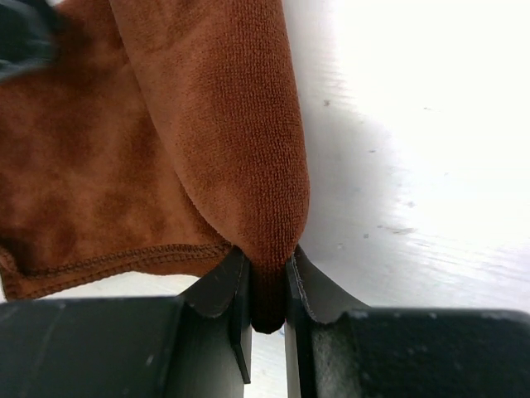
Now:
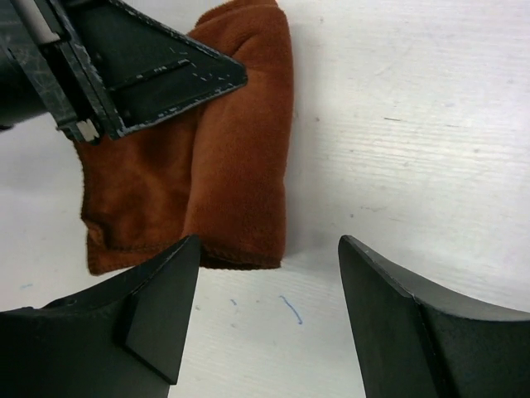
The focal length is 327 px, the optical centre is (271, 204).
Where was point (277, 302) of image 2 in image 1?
hidden
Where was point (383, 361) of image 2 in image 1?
on the gripper
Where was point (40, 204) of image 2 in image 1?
out of view
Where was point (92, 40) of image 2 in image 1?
out of view
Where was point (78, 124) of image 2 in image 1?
moved
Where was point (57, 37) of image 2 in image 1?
out of view
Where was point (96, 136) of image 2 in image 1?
moved
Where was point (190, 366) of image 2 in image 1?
hidden
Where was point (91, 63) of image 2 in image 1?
out of view
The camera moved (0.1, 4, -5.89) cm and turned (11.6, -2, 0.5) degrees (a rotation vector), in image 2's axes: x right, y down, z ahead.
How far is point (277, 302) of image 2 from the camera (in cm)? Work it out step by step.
Same point in image 1: hidden, so can't triangulate
Depth ≈ 23.4 cm
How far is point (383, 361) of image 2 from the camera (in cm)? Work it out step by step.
Same point in image 1: it moves with the camera, so can't triangulate
Depth ≈ 9.3 cm
